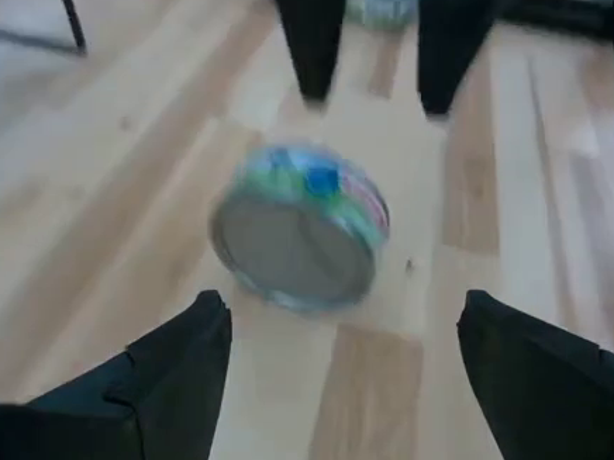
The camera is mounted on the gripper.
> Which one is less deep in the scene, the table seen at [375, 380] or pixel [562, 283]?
table seen at [375, 380]
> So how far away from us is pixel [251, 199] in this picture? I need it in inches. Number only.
8
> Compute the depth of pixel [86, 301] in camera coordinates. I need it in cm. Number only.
24
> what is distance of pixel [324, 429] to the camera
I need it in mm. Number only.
207
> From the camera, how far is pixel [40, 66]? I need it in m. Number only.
0.38
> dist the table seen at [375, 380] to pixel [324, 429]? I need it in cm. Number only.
4
